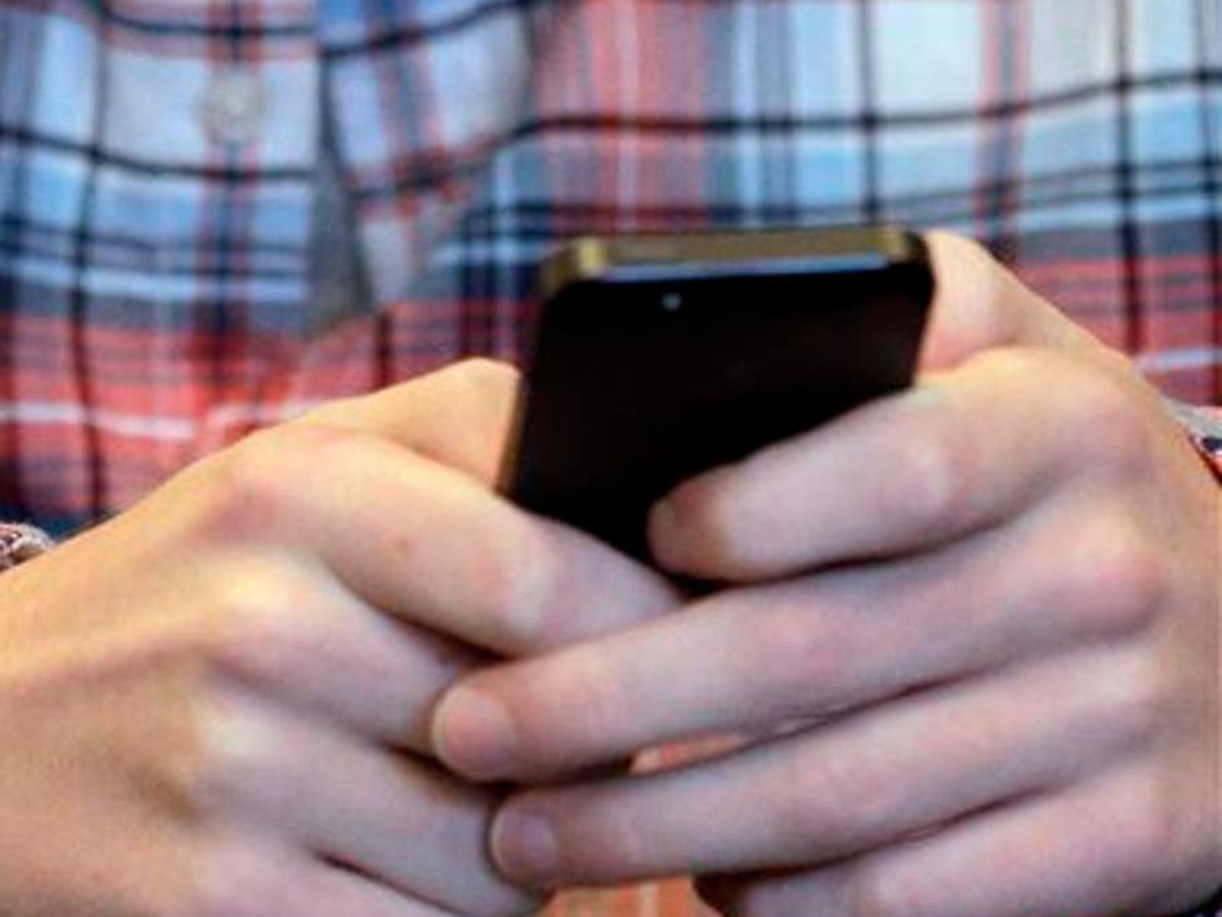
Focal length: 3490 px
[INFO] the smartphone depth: 501 mm.
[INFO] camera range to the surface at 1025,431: 539 mm.
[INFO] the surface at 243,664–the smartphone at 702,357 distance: 100 mm.
